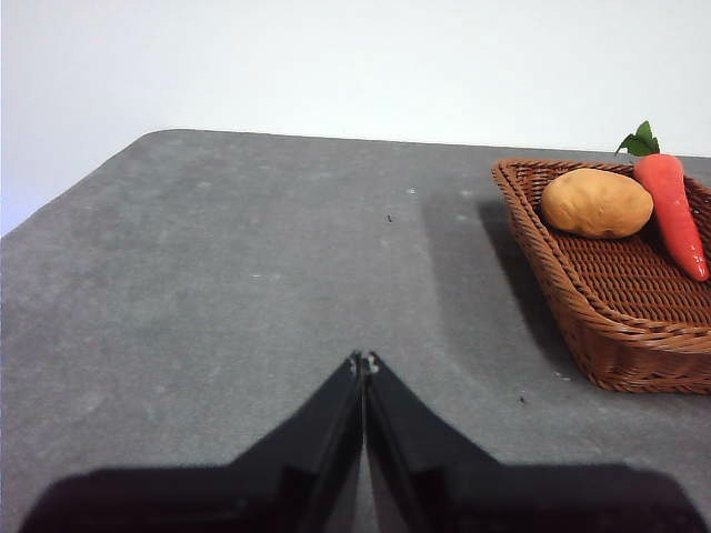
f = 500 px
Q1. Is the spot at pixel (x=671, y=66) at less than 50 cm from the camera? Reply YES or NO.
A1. NO

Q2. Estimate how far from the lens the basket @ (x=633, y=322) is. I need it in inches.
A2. 10.4 in.

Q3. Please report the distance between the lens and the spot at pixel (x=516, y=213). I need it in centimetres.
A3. The depth is 39.4 cm.

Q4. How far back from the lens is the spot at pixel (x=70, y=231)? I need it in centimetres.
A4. 44.5 cm from the camera.

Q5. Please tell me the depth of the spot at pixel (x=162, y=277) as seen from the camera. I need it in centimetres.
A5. About 39.0 cm.

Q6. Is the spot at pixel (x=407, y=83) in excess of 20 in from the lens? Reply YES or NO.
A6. YES

